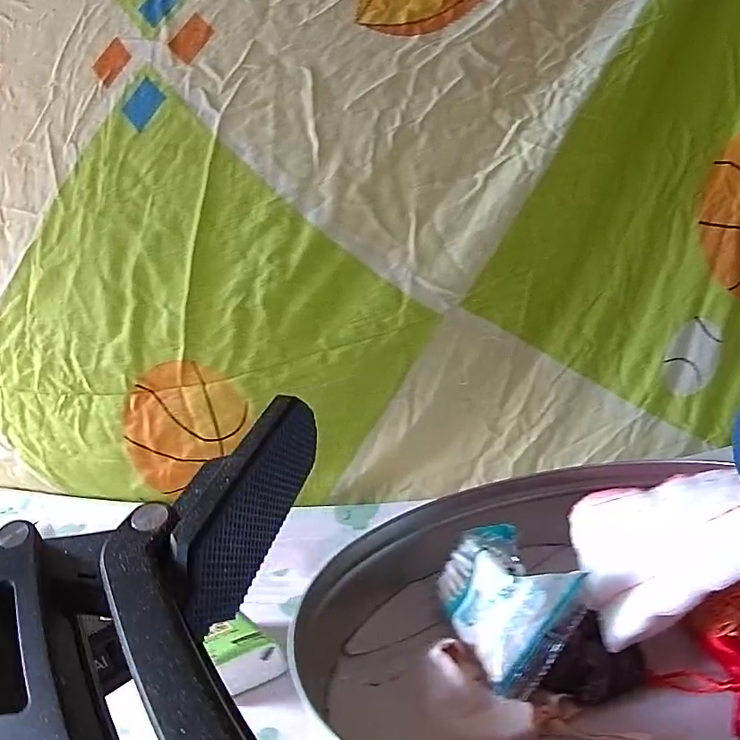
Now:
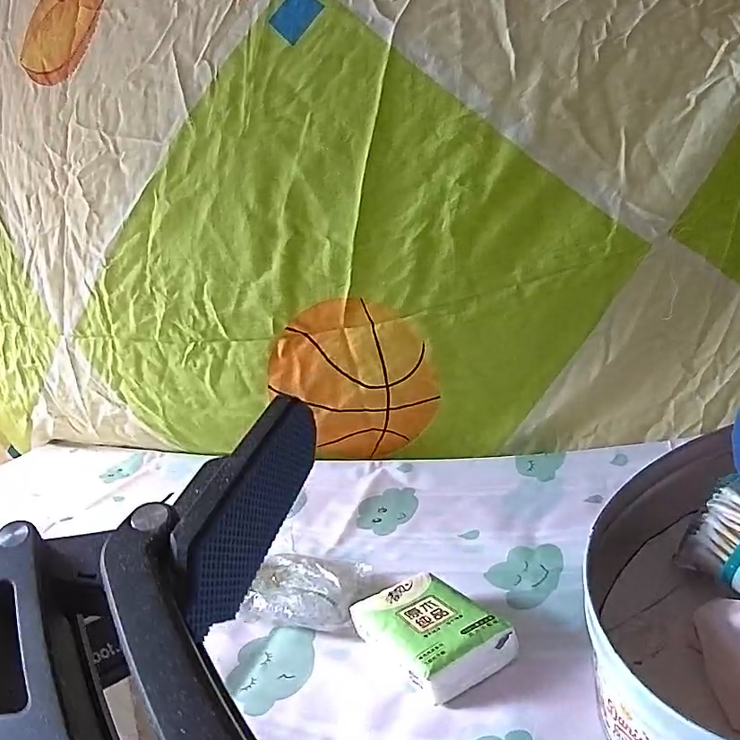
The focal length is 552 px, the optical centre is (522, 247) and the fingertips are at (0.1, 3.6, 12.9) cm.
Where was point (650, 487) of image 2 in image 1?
[398, 539]
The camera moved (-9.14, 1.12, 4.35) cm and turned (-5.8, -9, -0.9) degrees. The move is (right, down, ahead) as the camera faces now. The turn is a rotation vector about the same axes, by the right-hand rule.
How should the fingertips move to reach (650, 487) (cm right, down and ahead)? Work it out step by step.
In image 1: (398, 539)
Lens distortion: too large to triangulate
Estimated depth ≈ 26.0 cm
Right of the camera ≈ 6.6 cm
Down from the camera ≈ 12.4 cm
From the fingertips = (right, down, depth) − fingertips = (6.6, 12.4, 26.0) − (0.1, 3.6, 12.9) = (6.5, 8.8, 13.1) cm
Would the fingertips close on that exact spot? no
